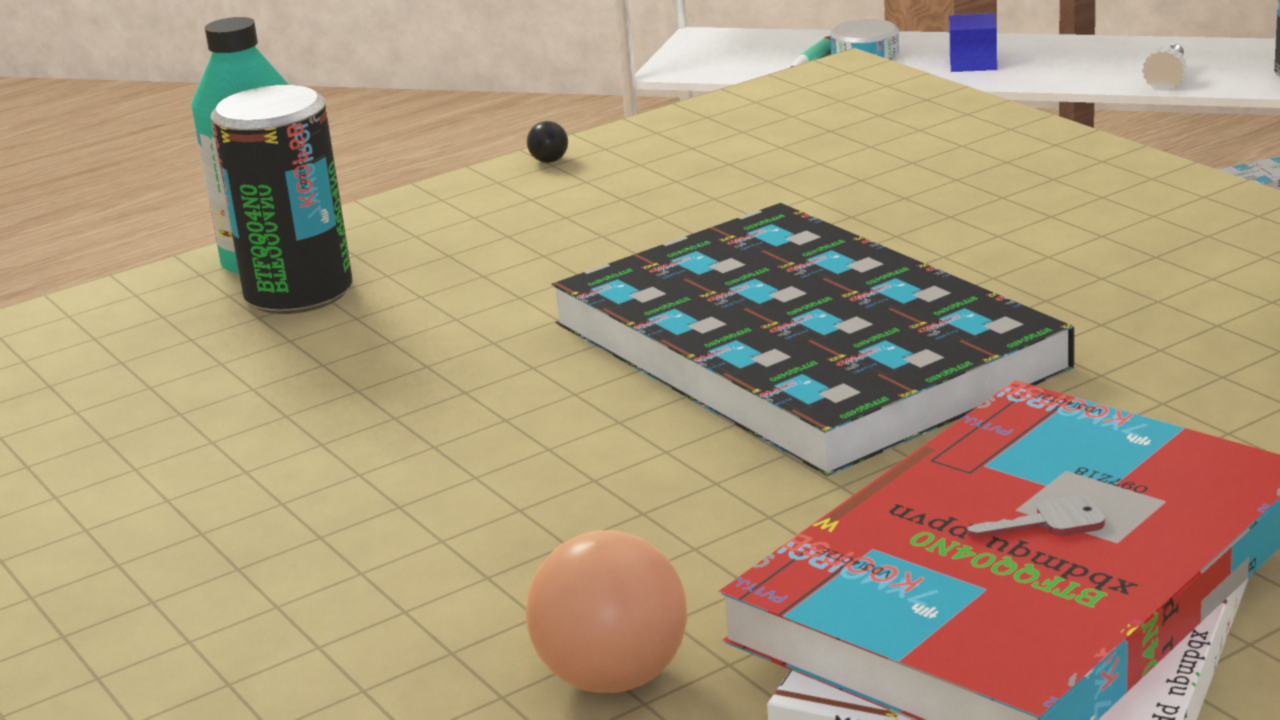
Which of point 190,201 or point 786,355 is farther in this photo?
point 190,201

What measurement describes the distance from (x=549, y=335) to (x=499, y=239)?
0.151 m

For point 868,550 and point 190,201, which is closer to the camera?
point 868,550

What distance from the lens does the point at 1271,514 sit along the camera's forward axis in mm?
888

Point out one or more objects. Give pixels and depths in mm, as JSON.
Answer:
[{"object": "key", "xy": [1050, 517], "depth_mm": 887}, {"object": "ball", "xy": [606, 611], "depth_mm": 847}]

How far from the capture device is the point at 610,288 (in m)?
1.194

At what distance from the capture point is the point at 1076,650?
2.645 feet

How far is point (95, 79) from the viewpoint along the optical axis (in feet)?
15.962

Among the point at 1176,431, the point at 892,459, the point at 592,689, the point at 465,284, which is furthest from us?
the point at 465,284

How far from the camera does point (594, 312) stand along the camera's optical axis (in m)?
1.178

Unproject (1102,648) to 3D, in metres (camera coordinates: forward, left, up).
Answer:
(0.806, -0.175, -0.109)

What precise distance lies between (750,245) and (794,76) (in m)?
0.372

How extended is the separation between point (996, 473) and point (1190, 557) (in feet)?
0.338

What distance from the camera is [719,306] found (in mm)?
1160

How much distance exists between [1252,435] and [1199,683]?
0.776 ft

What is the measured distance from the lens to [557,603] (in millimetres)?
854

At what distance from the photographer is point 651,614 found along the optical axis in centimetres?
85.3

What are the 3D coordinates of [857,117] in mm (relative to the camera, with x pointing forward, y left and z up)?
(1482, -151, 169)
